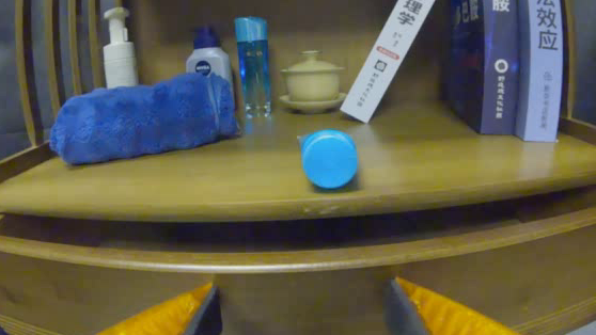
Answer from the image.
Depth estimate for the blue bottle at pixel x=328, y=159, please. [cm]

18.9 centimeters

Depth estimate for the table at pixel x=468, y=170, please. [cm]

21.4 centimeters

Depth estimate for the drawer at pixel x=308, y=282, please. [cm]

14.1 centimeters

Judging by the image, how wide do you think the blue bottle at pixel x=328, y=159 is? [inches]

1.2 inches

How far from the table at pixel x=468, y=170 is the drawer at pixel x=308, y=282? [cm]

13.9 centimeters

